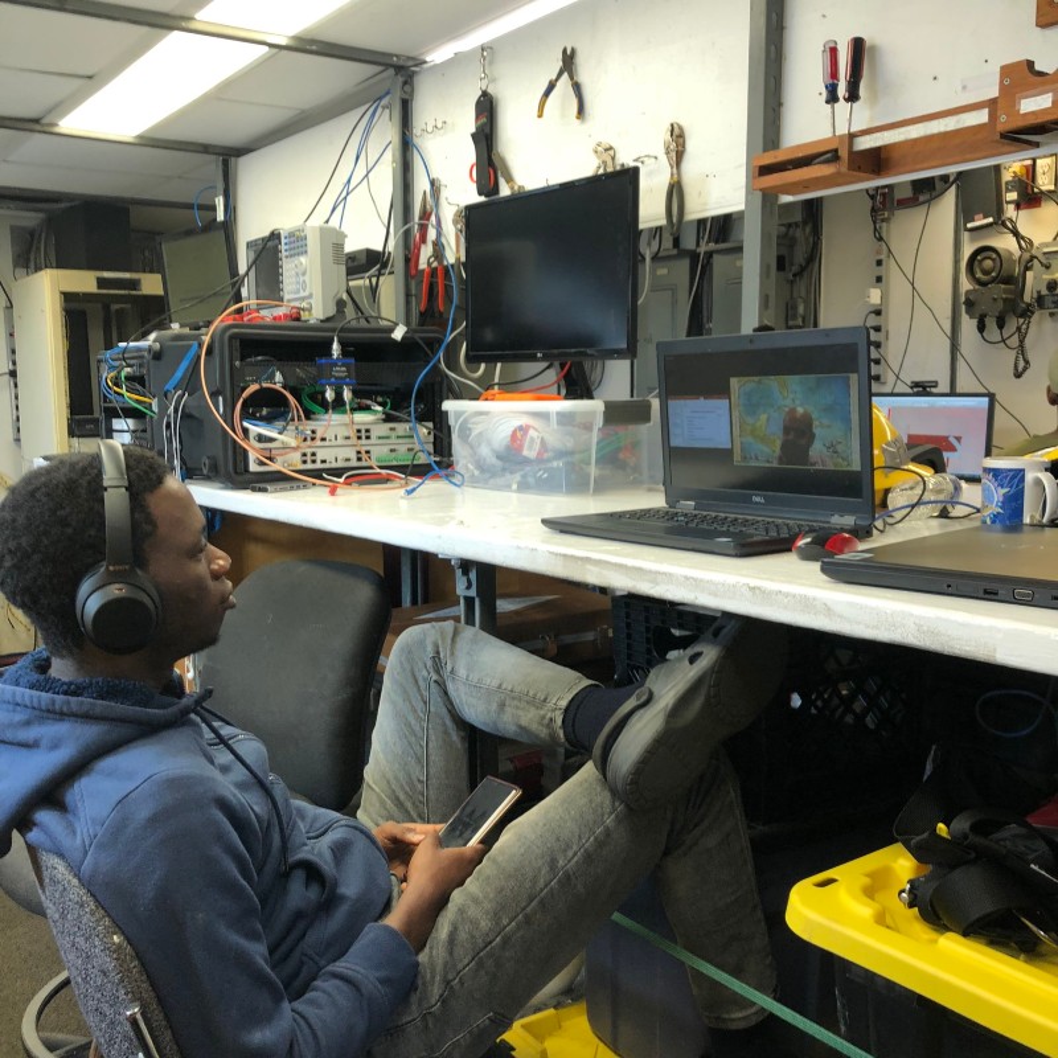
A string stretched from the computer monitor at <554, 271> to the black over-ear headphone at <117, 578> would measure 4 feet.
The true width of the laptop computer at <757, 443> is 1 foot.
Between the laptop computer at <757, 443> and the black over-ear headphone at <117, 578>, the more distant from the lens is the laptop computer.
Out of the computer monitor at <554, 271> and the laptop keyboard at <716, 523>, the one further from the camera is the computer monitor.
